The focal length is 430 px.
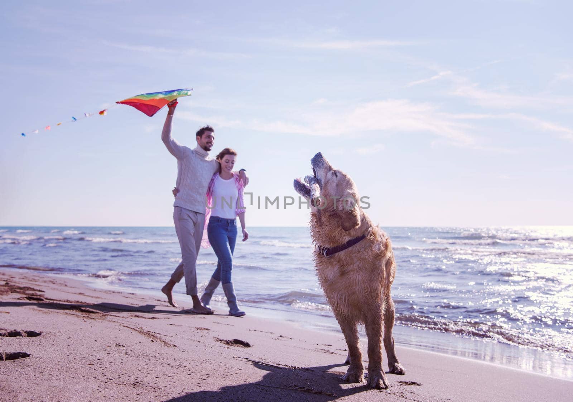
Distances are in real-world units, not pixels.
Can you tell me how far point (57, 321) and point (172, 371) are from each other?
1.98 metres

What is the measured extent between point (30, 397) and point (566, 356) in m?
5.39

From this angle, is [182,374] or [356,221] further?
[356,221]

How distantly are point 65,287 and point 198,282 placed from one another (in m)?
3.08

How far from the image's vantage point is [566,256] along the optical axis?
2080 cm

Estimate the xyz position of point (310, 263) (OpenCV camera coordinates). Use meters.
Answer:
(0.86, 2.24, 15.36)

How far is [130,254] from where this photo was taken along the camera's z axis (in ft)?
64.0

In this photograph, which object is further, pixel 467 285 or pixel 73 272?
pixel 73 272

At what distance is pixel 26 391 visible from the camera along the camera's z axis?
219 cm

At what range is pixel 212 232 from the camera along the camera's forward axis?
622 centimetres

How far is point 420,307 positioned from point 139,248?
1999cm

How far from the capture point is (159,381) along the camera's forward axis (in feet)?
8.36

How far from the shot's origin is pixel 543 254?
22.0 m

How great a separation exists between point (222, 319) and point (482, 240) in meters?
34.6

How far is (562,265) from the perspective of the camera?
53.6 feet

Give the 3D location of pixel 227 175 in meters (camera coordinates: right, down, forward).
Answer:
(-0.88, -0.38, 6.46)

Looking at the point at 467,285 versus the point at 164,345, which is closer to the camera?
the point at 164,345

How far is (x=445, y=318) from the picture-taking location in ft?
22.5

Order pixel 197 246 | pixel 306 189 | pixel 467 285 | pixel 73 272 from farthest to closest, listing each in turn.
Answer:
pixel 73 272
pixel 467 285
pixel 197 246
pixel 306 189

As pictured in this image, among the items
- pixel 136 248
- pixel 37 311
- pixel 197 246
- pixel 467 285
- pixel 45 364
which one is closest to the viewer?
pixel 45 364

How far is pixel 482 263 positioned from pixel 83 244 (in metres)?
23.4

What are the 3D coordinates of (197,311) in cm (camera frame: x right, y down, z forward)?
(-127, 157, 611)

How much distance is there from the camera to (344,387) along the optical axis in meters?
3.10
